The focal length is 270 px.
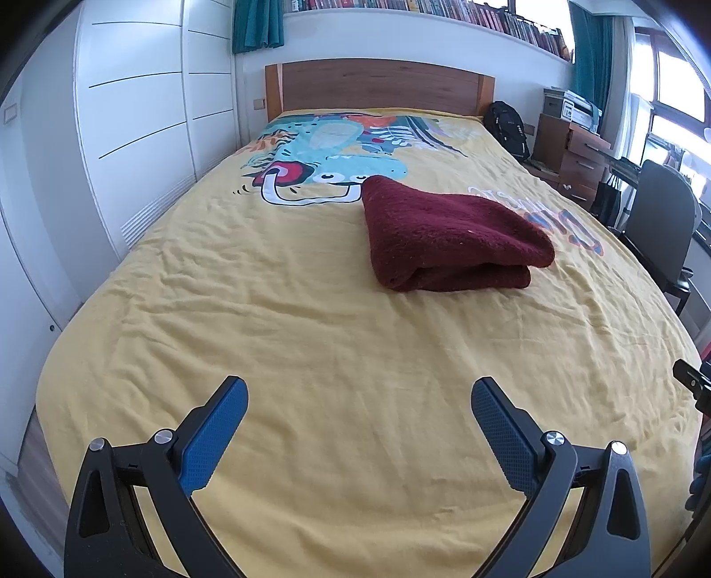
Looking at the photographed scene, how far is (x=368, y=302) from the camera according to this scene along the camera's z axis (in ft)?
1.112

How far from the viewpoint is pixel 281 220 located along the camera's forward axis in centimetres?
49.5

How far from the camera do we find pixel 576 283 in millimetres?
362

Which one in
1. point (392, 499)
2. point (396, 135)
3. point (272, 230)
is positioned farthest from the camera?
point (396, 135)

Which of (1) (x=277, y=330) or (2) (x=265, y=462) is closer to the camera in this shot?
(2) (x=265, y=462)

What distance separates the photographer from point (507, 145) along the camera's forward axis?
1348 millimetres

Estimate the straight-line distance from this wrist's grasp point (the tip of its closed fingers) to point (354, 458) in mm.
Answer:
134

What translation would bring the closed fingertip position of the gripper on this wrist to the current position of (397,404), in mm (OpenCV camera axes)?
(40, 65, 117)

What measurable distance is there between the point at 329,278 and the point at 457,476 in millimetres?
285

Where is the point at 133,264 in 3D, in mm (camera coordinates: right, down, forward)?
(-473, -76, 431)

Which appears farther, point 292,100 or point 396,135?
point 292,100

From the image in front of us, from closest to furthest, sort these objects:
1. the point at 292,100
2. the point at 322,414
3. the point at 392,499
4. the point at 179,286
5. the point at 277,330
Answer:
1. the point at 392,499
2. the point at 322,414
3. the point at 277,330
4. the point at 179,286
5. the point at 292,100

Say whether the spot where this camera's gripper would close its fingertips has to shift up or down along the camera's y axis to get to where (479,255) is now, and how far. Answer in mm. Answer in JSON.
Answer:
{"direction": "up", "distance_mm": 91}

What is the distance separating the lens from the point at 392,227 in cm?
33.2

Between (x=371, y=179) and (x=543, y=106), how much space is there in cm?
207.6

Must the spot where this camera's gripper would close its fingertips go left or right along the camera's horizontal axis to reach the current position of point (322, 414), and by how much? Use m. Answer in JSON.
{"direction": "left", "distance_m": 0.031}

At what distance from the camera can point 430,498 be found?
0.184 meters

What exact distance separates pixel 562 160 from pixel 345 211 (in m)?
1.768

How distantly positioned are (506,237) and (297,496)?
38.4cm

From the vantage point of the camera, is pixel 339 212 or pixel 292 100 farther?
pixel 292 100

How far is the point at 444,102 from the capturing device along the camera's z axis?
1.403 meters

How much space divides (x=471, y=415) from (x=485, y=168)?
0.942 m

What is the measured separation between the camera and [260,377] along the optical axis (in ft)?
0.874

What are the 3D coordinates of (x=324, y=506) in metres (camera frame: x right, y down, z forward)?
(-0.027, 0.176, 0.183)

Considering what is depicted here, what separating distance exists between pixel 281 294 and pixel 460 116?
5.746ft

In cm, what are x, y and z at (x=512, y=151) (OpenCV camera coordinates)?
(100.2, -95.5, 135.5)

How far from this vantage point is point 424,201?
1.254 feet
